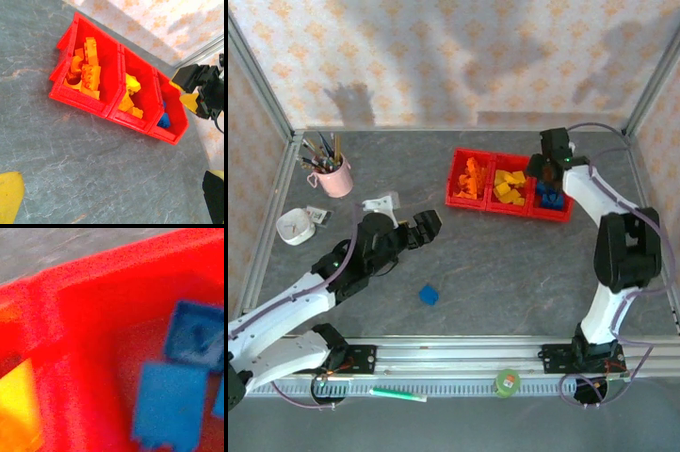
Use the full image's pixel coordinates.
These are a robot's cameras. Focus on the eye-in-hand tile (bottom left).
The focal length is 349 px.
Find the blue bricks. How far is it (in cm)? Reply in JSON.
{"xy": [171, 403], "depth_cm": 16.7}
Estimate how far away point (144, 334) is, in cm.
20.7
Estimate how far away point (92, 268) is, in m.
0.14
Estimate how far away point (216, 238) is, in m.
0.13
